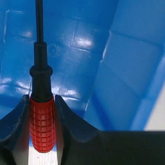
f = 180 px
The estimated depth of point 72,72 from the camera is 24 cm.
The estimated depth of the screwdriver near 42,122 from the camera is 13 cm.
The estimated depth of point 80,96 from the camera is 25 cm.
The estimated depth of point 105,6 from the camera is 22 cm.
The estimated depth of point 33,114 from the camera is 13 cm.
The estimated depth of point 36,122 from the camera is 13 cm.
